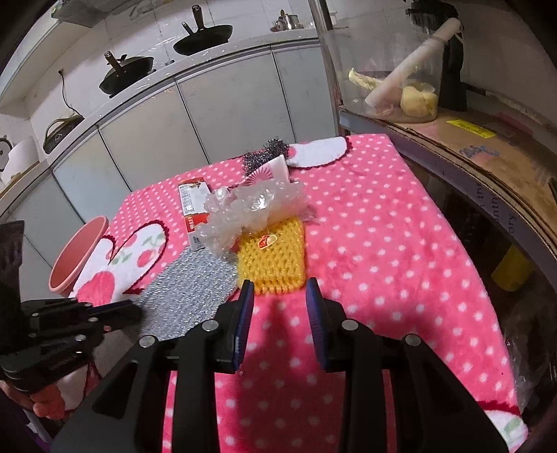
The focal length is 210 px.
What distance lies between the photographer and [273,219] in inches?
7.16

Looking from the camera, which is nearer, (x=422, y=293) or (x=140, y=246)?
(x=422, y=293)

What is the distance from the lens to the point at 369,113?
311 millimetres

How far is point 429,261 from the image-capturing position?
139mm

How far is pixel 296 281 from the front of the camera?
0.15 meters

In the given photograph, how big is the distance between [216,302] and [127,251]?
0.640 feet

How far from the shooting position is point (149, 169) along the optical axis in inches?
30.80

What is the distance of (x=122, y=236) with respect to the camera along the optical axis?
28.6 centimetres

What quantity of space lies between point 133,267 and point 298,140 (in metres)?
0.87

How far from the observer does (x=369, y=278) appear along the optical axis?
149mm

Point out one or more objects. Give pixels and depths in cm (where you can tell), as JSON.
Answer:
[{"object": "white patterned wrapper", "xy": [269, 170], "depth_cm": 22.0}, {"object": "clear container", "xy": [390, 67]}, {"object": "silver scrub cloth", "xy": [194, 286], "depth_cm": 17.4}, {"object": "pink bin", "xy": [74, 258]}, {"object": "yellow knitted cloth", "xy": [273, 261], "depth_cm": 16.4}, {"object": "steel wool ball", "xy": [266, 151]}]

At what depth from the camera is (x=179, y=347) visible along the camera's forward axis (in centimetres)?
6.6

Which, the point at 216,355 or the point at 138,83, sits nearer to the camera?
the point at 216,355

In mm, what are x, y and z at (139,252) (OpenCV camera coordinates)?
(-189, 31, 244)

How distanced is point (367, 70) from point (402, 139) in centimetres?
18.5

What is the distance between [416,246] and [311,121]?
2.877 ft

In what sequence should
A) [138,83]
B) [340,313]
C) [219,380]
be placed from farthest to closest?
[138,83]
[219,380]
[340,313]

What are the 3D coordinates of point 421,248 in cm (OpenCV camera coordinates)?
(12.0, 1.6, 15.1)
